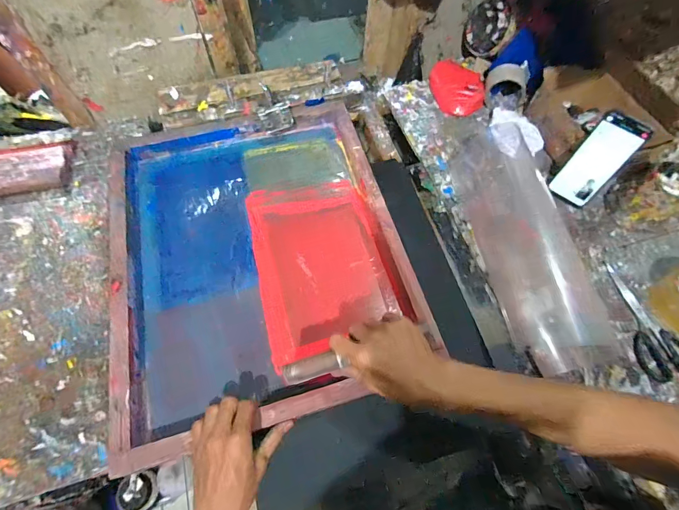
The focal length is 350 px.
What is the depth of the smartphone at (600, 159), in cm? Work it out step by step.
Edges: (634, 118), (560, 199)
Physical size across the view ≈ 19.1 cm
Size in the image = √((634 − 560)² + (199 − 118)²) = 110 px
Depth = focal length × physical size ÷ size in the image = 350 × 19.1 ÷ 110 = 60.8 cm
